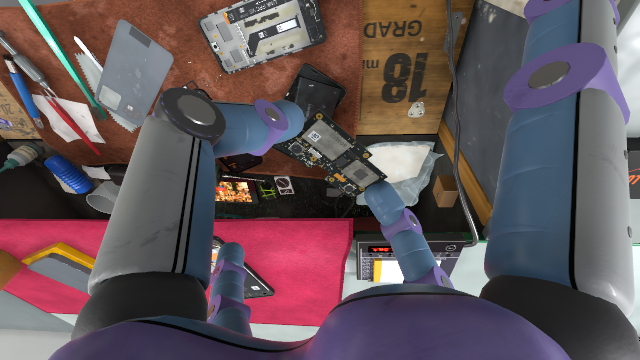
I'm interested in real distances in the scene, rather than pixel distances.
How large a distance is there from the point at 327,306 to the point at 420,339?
0.45 meters

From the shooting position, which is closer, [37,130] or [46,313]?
[37,130]

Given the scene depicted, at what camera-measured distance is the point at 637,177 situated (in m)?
0.20

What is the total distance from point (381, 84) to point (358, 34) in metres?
0.08

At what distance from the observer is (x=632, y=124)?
0.19 metres

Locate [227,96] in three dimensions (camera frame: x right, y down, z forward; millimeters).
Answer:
(-145, -130, 409)

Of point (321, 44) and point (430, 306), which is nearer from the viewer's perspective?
point (430, 306)

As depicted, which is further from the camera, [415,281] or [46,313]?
[46,313]

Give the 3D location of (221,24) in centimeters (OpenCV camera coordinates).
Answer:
(-12.8, -20.2, 34.0)

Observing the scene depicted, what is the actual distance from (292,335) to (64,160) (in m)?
0.58

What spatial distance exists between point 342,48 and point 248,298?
0.40 meters

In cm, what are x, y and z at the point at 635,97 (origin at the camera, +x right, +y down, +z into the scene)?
(21.3, -5.6, 17.7)

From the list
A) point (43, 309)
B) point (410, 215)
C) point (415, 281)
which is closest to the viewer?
point (415, 281)

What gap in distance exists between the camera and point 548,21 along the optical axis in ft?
0.26

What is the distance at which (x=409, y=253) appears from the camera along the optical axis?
159 millimetres

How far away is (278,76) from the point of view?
38.3 cm

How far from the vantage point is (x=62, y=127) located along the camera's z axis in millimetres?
469

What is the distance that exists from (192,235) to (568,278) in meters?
0.07

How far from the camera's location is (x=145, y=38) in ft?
1.17

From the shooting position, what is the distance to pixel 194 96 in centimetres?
9.0

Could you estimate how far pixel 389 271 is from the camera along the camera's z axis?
0.33m

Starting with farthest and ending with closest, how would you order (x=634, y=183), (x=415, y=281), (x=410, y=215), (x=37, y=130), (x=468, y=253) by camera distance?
(x=37, y=130) → (x=468, y=253) → (x=634, y=183) → (x=410, y=215) → (x=415, y=281)

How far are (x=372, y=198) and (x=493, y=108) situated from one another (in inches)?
7.95
